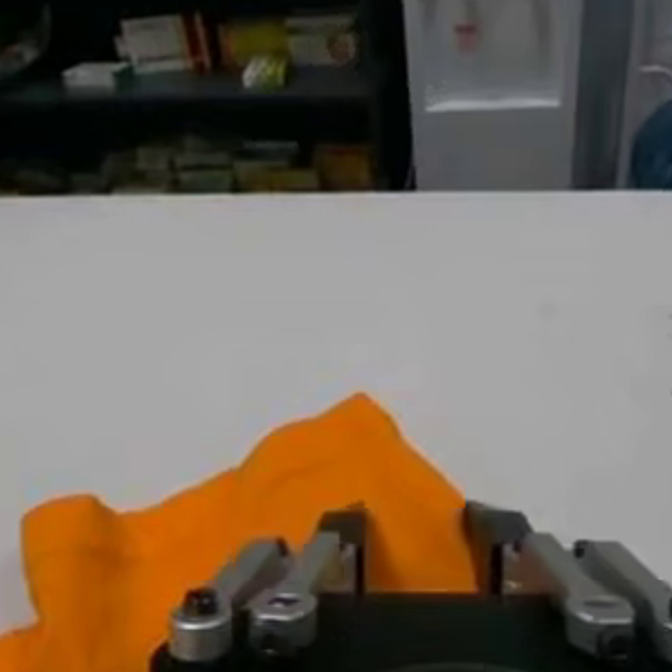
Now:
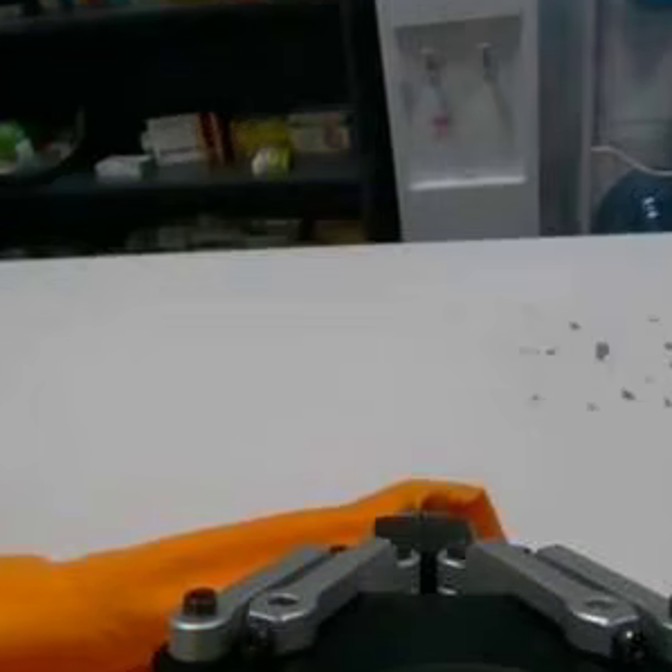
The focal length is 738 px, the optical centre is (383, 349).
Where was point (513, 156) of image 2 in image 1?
[548, 74]
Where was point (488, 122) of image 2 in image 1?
[522, 32]
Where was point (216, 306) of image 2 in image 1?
[174, 290]
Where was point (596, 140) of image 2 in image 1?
[645, 58]
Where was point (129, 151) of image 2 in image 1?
[102, 58]
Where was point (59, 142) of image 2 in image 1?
[22, 44]
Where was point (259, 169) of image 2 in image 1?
[251, 82]
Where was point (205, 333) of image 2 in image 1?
[153, 339]
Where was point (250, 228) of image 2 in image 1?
[241, 150]
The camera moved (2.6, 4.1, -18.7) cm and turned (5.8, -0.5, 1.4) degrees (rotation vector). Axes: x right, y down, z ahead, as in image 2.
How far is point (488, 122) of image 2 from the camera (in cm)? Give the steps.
Same point in image 1: (522, 32)
Lens distortion: small
With the camera's turn undone = (522, 32) rotated by (-5.8, 0.5, -1.4) degrees = (517, 113)
Disparity in x = 517 - 488 = 29 px
Pixels from centre = 517 - 383 = 134 px
Depth = (focal length * move right - pixels from centre * move ahead) / disparity = (738 * 2.6 - 134 * (-18.7)) / 29 = (1918.8 - (-2505.8)) / 29 = 4424.6 / 29 = 152.6 cm
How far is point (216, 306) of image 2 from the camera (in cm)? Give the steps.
Same point in image 1: (174, 290)
Lens distortion: small
With the camera's turn undone = (174, 290) rotated by (-5.8, 0.5, -1.4) degrees = (181, 370)
Disparity in y = 370 - 306 = 64 px
Pixels from centre = 370 - 349 = 21 px
Depth = (focal length * move down - pixels from centre * move ahead) / disparity = (738 * 4.1 - 21 * (-18.7)) / 64 = (3025.8 - (-392.7)) / 64 = 3418.5 / 64 = 53.4 cm
